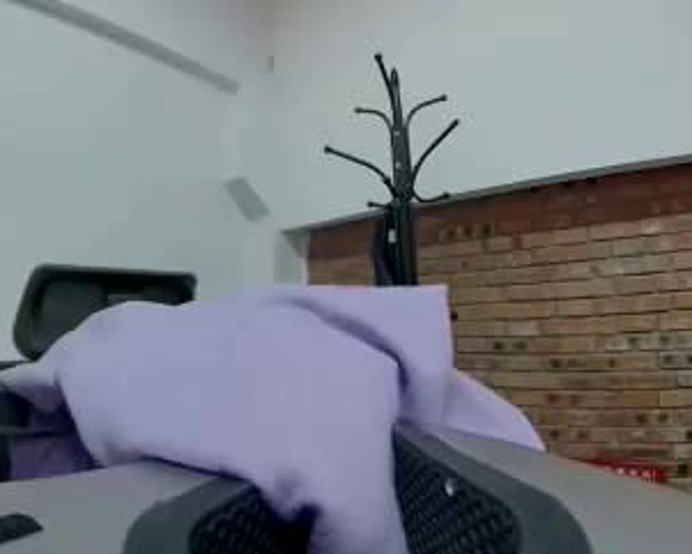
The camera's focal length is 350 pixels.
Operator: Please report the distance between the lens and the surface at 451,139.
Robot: 1071mm
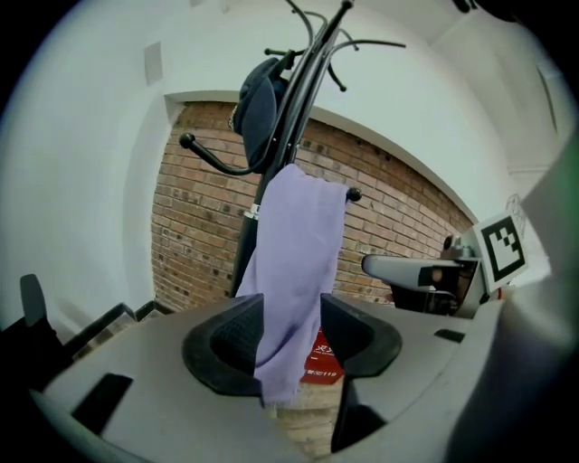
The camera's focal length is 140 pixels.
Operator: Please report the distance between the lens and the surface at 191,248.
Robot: 635mm
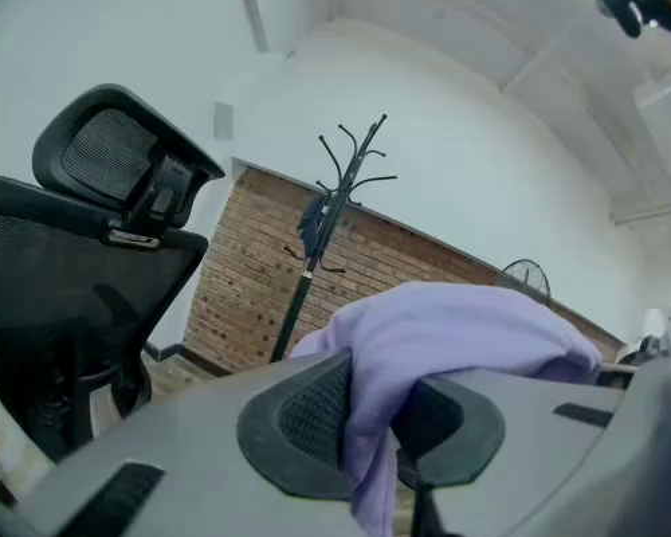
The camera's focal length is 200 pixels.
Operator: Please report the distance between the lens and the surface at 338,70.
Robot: 1050mm
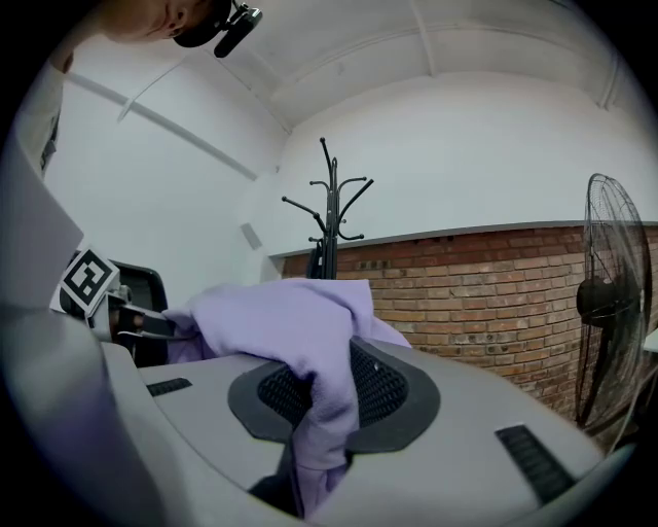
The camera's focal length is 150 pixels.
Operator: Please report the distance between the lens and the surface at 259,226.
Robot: 1142mm
